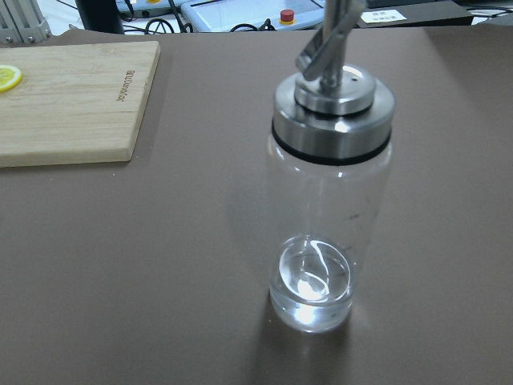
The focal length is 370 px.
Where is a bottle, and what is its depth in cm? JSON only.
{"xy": [330, 144], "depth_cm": 14.5}
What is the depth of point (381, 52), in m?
0.523
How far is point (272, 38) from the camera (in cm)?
56.0
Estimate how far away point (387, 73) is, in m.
0.485
